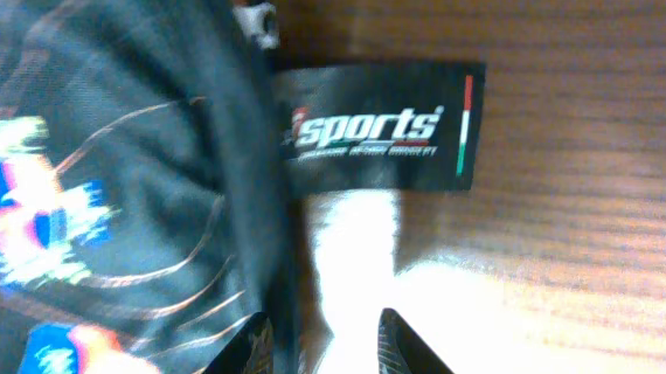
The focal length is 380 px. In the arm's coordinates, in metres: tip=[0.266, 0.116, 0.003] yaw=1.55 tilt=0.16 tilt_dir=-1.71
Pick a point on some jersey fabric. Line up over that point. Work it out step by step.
Jersey fabric: pixel (122, 244)
Going straight down, the gripper lands at: (331, 297)
Offset right in the picture ≈ -0.051 m
Offset up in the picture ≈ 0.022 m
Picture right, in the arm's axes = (cos(yaw), sin(yaw)) = (cos(1.55), sin(1.55)) = (0.021, 1.000)
Picture up, in the arm's axes = (-sin(yaw), cos(yaw)) = (-1.000, 0.021)
Move = offset right · picture right + offset up · picture up = -0.051 · (0.021, 1.000) + 0.022 · (-1.000, 0.021) = (-0.023, -0.051) m
Goal = tip + move = (0.266, 0.116) + (-0.023, -0.051) = (0.243, 0.065) m
Distance to move = √((-0.023)² + (-0.051)²) = 0.056 m
Lined up before the move (within 0.02 m)? 0.056 ≥ 0.02, so no
